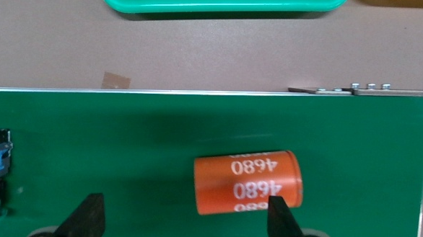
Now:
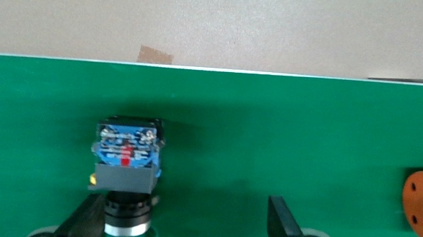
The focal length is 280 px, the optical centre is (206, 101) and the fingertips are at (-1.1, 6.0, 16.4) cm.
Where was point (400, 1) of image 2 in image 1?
[308, 26]
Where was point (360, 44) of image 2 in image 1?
[279, 61]
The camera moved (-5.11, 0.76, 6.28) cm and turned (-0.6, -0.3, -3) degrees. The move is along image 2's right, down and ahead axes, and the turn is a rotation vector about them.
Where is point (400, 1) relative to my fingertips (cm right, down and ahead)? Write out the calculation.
Same point in image 1: (308, 26)
Lens distortion: small
Corrected for the turn = (308, 26) rotated by (0.6, 0.3, 3) degrees = (314, 28)
Disparity in x = 314 - 400 = -86 px
Pixels from centre = 314 - 206 = 108 px
Depth = (focal length · move right - pixels from centre · move ahead) / disparity = (280 · (-5.11) - 108 · 6.28) / (-86) = (-1430.8 - 678.24) / (-86) = -2109.04 / (-86) = 24.5 cm
Right of the camera = (x - centre x) · depth / focal length = (400 - 206) · 24.5 / 280 = 17.0 cm
Down from the camera = (y - centre y) · depth / focal length = (1 - 101) · 24.5 / 280 = -8.8 cm
Offset = (right, down, depth) - fingertips = (17.0, -8.8, 24.5) - (-1.1, 6.0, 16.4) = (18.1, -14.8, 8.1) cm
Between the fingers? no
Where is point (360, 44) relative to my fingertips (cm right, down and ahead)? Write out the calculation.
Same point in image 1: (279, 61)
Lens distortion: small
Corrected for the turn = (279, 61) rotated by (0.6, 0.3, 3) degrees = (283, 62)
Disparity in x = 283 - 360 = -77 px
Pixels from centre = 283 - 206 = 77 px
Depth = (focal length · move right - pixels from centre · move ahead) / disparity = (280 · (-5.11) - 77 · 6.28) / (-77) = (-1430.8 - 483.56) / (-77) = -1914.36 / (-77) = 24.9 cm
Right of the camera = (x - centre x) · depth / focal length = (360 - 206) · 24.9 / 280 = 13.7 cm
Down from the camera = (y - centre y) · depth / focal length = (44 - 101) · 24.9 / 280 = -5.1 cm
Offset = (right, down, depth) - fingertips = (13.7, -5.1, 24.9) - (-1.1, 6.0, 16.4) = (14.8, -11.1, 8.5) cm
Between the fingers? no
